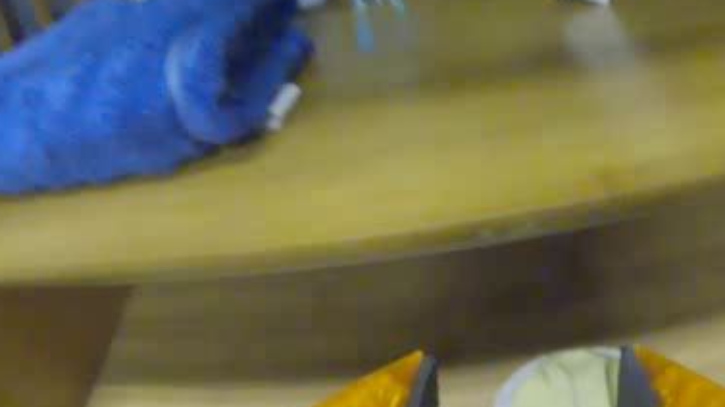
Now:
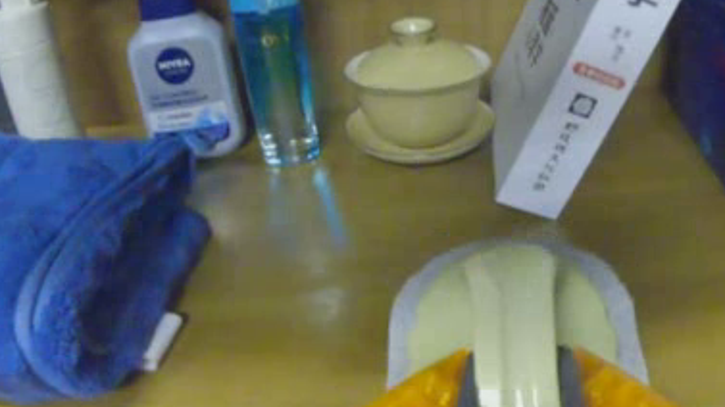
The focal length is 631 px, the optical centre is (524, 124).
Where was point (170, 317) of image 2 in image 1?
[290, 86]
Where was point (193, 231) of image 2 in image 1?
[300, 39]
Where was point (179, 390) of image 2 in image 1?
[297, 139]
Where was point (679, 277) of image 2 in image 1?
[714, 23]
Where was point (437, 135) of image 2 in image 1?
out of view
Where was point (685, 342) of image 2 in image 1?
[724, 59]
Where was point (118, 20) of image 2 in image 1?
out of view
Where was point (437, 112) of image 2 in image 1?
out of view
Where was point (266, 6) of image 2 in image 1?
out of view
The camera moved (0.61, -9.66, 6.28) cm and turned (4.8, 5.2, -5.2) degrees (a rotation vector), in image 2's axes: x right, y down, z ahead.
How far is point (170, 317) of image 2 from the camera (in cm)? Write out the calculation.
Same point in image 1: (290, 86)
Lens distortion: too large to triangulate
Depth ≈ 21.6 cm
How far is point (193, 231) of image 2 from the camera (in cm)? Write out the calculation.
Same point in image 1: (300, 39)
Lens distortion: too large to triangulate
Depth ≈ 26.5 cm
